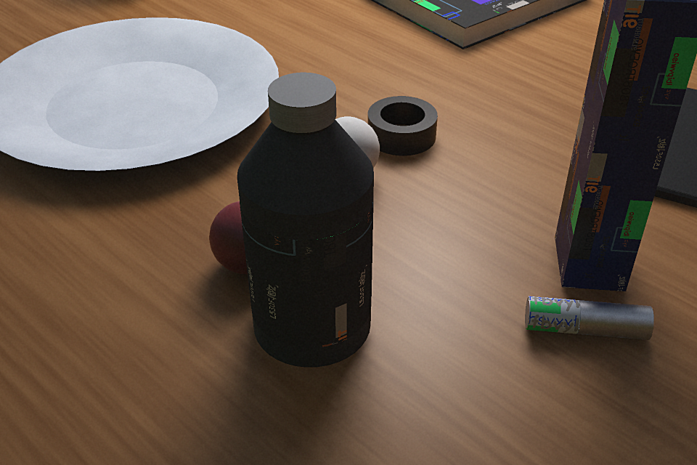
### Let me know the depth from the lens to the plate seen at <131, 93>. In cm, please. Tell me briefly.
The depth of the plate seen at <131, 93> is 63.6 cm.

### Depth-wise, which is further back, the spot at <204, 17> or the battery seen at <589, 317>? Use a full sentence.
Of the spot at <204, 17> and the battery seen at <589, 317>, the one farther from the camera is the spot at <204, 17>.

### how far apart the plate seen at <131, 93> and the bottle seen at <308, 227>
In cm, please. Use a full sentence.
From the plate seen at <131, 93> to the bottle seen at <308, 227> it is 32.6 cm.

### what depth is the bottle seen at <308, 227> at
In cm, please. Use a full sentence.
Measured from the camera, the bottle seen at <308, 227> is 36.7 cm away.

